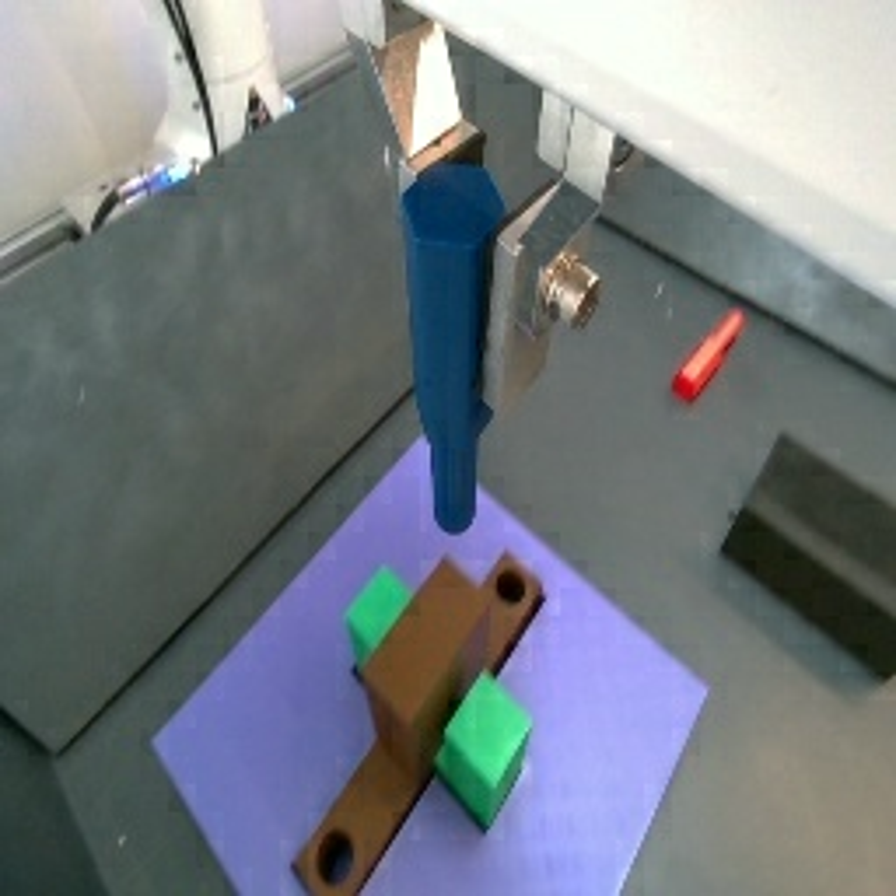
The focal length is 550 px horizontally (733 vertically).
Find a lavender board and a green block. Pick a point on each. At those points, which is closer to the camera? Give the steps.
Lavender board: pixel (260, 754), depth ≈ 30.8 cm
Green block: pixel (484, 747), depth ≈ 25.5 cm
Depths: 25.5 < 30.8
Closer: green block
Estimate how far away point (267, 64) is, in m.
0.556
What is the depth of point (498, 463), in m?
0.475
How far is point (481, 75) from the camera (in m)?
0.560
